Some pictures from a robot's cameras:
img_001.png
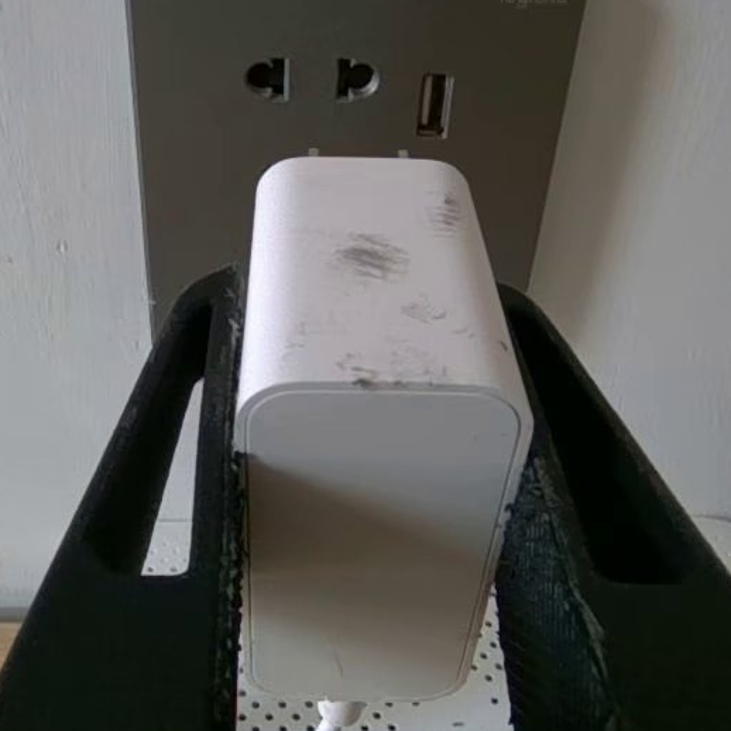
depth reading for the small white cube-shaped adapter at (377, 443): 0.09 meters.
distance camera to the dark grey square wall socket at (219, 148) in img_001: 0.18 meters.
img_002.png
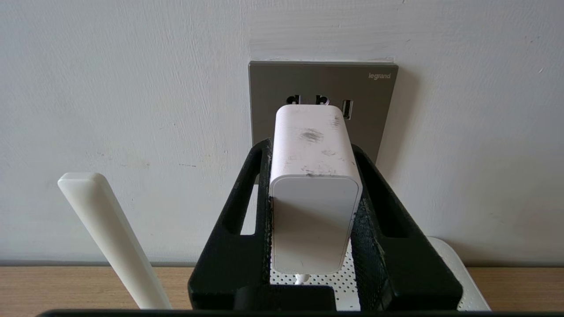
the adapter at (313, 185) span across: 0.03 meters.
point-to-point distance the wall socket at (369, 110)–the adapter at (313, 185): 0.10 meters.
